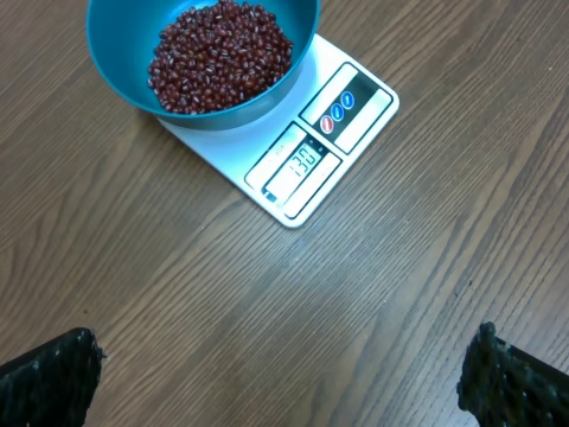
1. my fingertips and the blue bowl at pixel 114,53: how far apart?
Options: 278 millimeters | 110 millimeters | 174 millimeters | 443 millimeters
278 millimeters
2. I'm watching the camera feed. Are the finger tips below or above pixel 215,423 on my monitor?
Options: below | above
above
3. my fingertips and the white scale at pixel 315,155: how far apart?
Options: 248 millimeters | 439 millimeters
248 millimeters
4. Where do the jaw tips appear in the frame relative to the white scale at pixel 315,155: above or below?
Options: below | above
below
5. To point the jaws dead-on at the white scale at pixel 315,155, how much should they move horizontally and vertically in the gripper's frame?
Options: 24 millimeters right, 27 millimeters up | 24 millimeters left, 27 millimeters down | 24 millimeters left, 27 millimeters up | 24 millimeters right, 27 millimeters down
24 millimeters right, 27 millimeters down
